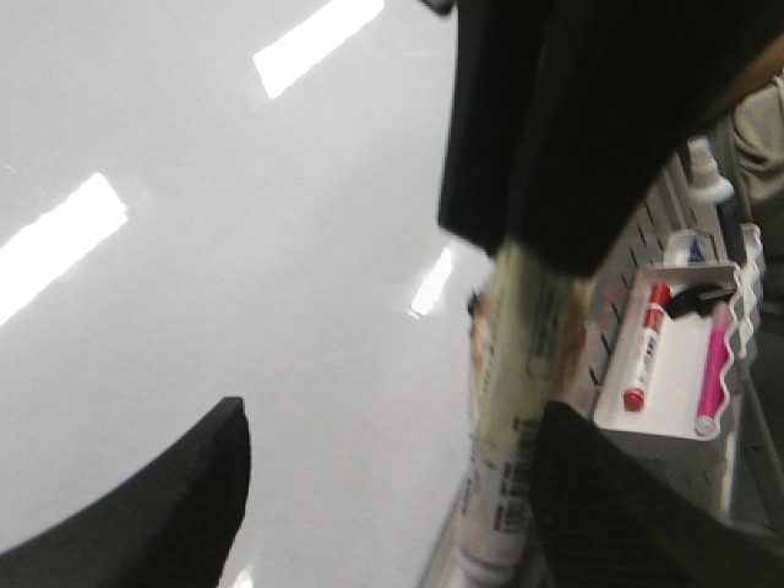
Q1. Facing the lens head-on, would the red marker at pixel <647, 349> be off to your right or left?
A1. left

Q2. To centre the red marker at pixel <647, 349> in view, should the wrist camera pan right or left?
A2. right

